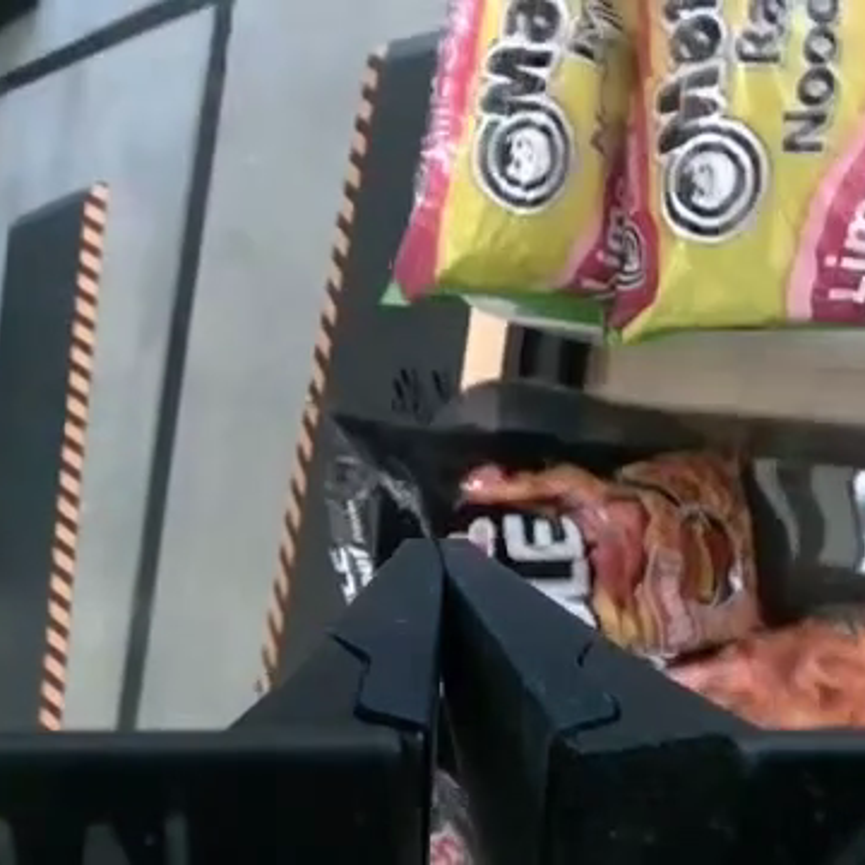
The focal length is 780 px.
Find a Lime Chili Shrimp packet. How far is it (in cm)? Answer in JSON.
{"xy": [532, 82], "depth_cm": 15.9}
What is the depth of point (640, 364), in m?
0.24
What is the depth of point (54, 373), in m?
2.06
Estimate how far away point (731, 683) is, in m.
0.14
